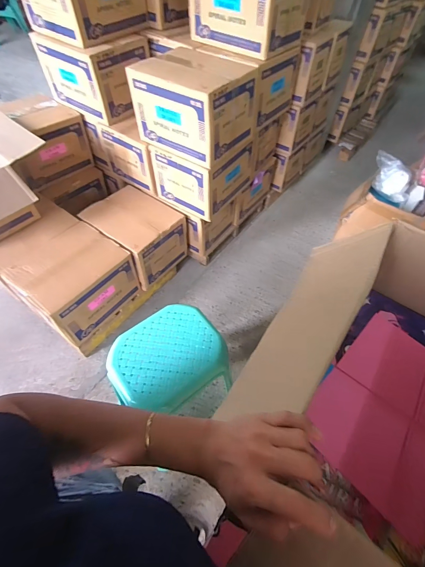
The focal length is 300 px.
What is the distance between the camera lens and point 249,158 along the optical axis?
1.569 metres

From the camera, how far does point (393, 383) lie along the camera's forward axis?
490 mm

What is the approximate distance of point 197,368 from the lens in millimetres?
902

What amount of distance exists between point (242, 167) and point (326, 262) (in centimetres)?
119.9

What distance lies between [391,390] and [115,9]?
1866mm

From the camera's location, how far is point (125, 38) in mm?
1451

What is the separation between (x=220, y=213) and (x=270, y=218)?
27.57 inches

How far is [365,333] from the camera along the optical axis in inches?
21.20

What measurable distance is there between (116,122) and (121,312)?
3.296 feet

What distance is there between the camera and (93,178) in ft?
6.023

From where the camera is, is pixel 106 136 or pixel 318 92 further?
pixel 318 92

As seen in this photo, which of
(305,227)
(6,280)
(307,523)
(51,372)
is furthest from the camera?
(305,227)

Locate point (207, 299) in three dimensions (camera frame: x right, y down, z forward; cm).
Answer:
(-2.3, 8.8, 177.5)

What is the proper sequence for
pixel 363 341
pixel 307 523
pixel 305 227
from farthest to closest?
pixel 305 227 > pixel 363 341 > pixel 307 523

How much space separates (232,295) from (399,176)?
121.8 cm

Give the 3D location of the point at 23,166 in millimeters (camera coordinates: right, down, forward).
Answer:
(-947, -591, 1530)

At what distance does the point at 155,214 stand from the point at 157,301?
0.498m

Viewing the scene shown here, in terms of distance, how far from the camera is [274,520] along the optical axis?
0.855 feet

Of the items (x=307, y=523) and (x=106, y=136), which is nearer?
(x=307, y=523)

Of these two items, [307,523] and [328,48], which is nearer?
[307,523]

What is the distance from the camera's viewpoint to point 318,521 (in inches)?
9.52

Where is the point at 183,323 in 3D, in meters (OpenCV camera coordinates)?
(-0.091, 0.128, 0.979)

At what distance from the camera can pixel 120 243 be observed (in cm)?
146.0
